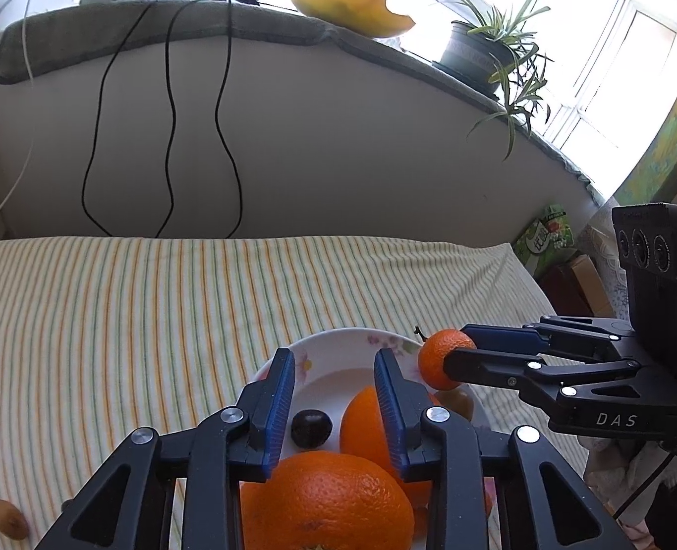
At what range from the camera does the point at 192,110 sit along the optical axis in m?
0.276

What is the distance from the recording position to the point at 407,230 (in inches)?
23.38

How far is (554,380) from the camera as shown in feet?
0.340

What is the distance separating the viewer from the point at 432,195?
539mm

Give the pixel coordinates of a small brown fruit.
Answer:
[8, 520]

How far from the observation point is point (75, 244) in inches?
7.26

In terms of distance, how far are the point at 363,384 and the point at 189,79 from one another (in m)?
0.337

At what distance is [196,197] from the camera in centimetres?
37.1

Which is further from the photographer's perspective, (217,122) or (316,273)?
(217,122)

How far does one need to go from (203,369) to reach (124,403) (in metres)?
0.059

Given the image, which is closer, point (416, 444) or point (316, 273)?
point (416, 444)

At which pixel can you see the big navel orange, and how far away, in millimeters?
(326,520), 76 millimeters

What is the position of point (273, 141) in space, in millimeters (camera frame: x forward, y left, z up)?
(358, 83, 171)

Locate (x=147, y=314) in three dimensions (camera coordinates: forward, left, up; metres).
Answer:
(0.182, 0.134, -0.027)

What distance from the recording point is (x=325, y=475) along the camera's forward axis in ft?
0.298

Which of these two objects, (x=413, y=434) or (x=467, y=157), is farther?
(x=467, y=157)

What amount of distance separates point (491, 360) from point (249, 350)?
0.498ft

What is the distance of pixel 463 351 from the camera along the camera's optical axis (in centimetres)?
14.6

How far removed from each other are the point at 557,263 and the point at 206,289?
88.8cm
